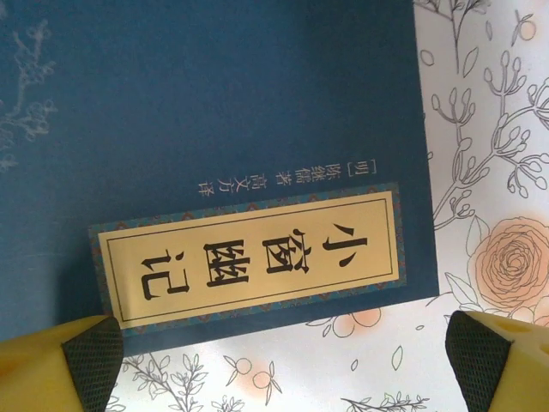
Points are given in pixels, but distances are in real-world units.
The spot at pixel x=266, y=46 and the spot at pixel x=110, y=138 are 54 mm apart.
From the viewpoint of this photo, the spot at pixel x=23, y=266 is 96 mm away.
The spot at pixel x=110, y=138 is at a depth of 97 mm.
